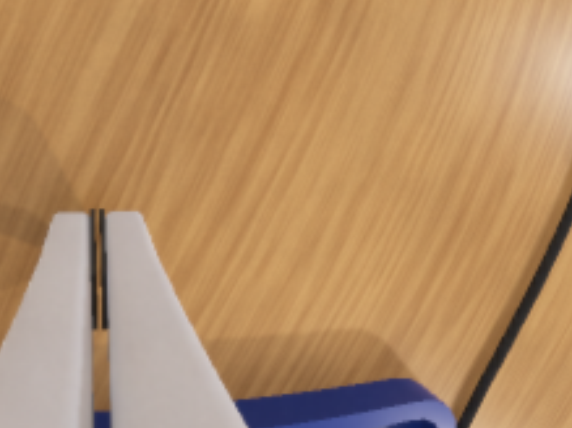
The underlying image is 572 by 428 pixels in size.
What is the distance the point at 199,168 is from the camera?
0.11 meters

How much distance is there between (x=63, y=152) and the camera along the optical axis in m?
0.10

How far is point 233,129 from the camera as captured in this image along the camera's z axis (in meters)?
0.12

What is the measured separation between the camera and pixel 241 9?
4.28 inches

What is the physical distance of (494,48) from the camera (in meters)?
0.14

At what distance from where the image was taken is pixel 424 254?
149 millimetres
